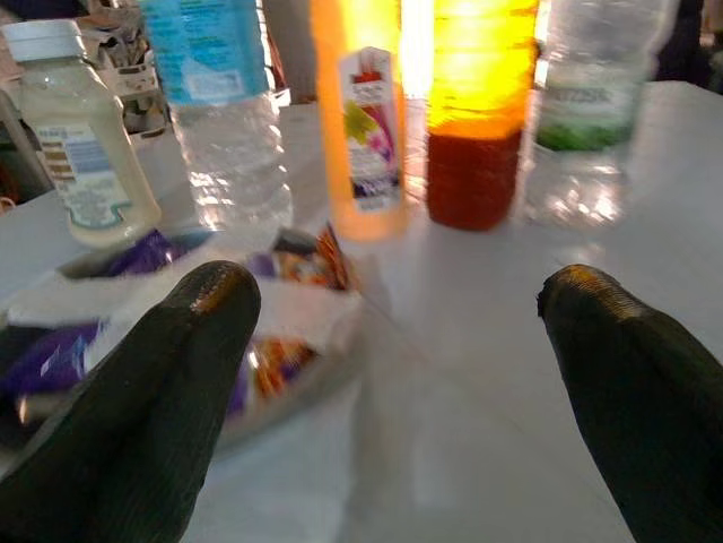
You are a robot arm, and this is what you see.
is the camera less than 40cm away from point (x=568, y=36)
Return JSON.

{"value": true}

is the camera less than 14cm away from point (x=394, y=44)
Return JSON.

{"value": false}

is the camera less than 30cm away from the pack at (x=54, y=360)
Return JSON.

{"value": true}

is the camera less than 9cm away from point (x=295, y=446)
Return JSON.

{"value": false}

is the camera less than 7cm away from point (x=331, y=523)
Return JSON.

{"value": false}

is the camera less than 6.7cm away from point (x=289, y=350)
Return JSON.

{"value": false}

